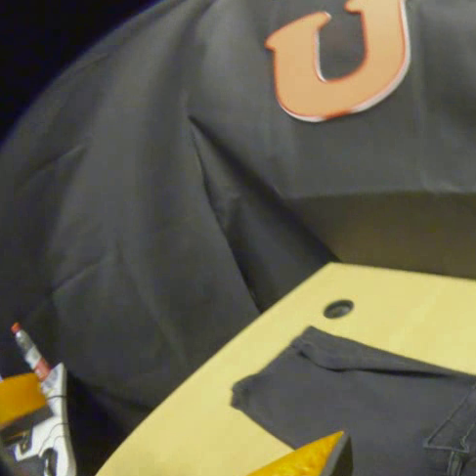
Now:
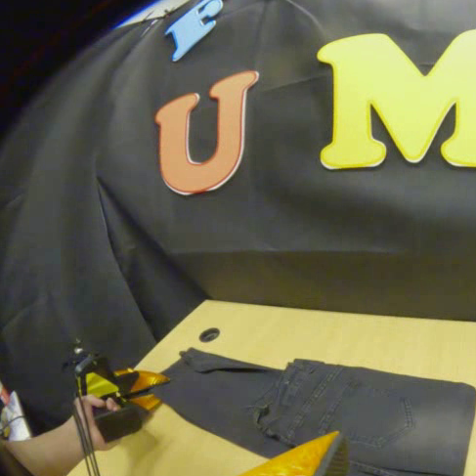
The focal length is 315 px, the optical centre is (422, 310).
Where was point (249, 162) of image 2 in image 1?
[420, 73]
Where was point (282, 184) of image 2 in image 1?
out of view
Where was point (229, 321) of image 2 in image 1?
[367, 291]
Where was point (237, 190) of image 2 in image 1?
[400, 109]
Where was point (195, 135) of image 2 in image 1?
[330, 51]
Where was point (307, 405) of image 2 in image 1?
out of view
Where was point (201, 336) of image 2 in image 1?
[326, 310]
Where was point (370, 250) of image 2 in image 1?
out of view
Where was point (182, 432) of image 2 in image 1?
hidden
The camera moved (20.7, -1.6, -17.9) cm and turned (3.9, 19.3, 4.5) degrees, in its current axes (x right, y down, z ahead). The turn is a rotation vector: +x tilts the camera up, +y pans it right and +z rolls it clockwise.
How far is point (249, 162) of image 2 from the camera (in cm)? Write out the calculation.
Match in image 1: (420, 73)
Lens distortion: too large to triangulate
Estimated depth ≈ 49.8 cm
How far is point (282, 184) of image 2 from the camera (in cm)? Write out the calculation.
Match in image 1: out of view, so can't triangulate
Estimated depth ≈ 52.3 cm
